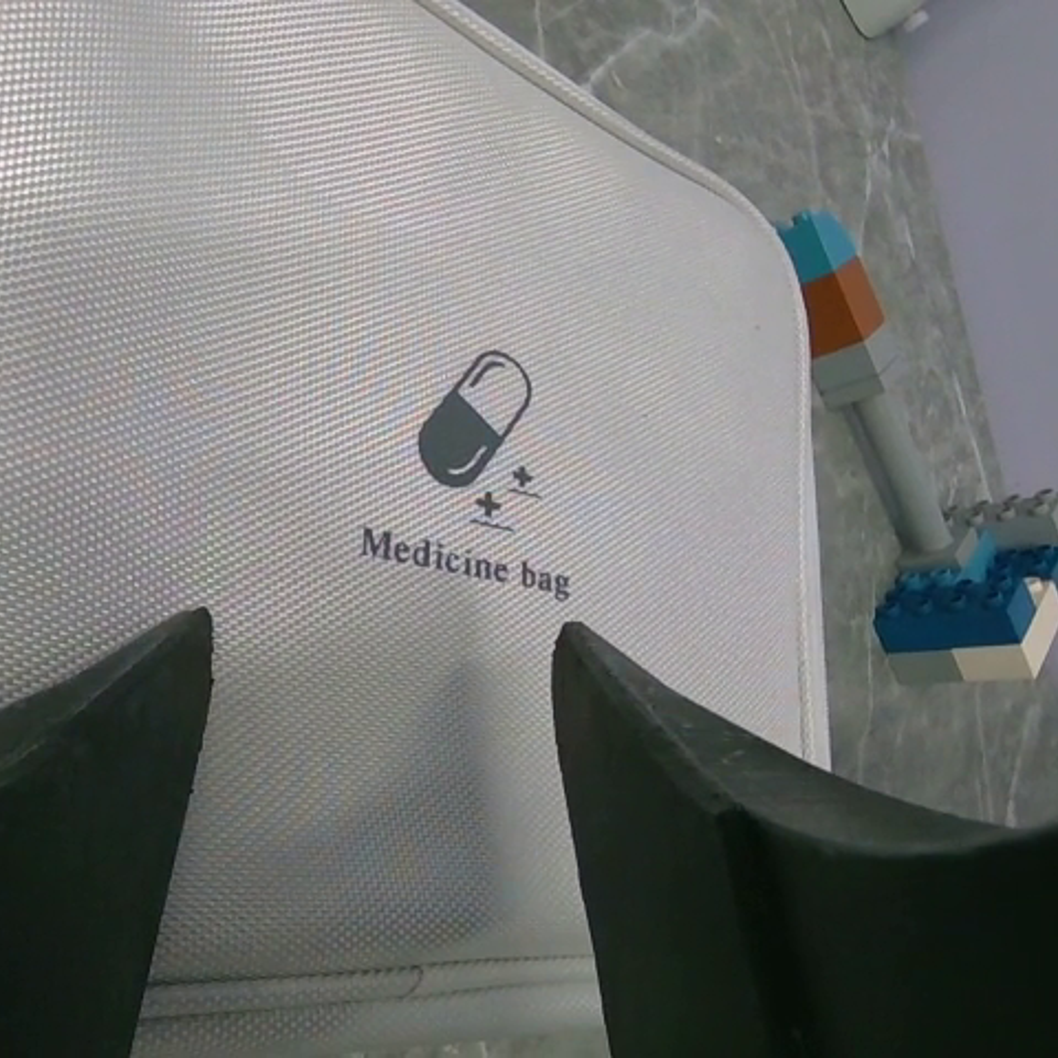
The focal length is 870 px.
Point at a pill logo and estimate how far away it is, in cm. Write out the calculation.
Pixel: (474, 417)
Edges: (444, 397), (503, 440)
Apparent span = sqrt((503 - 444)^2 + (440 - 397)^2) = 73 px
True span ≈ 1.6 cm
Depth = focal length * true span / apparent span = 870 * 1.6 / 73 = 19.1 cm
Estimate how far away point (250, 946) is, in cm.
14.1
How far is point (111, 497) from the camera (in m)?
0.139
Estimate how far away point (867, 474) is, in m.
0.473
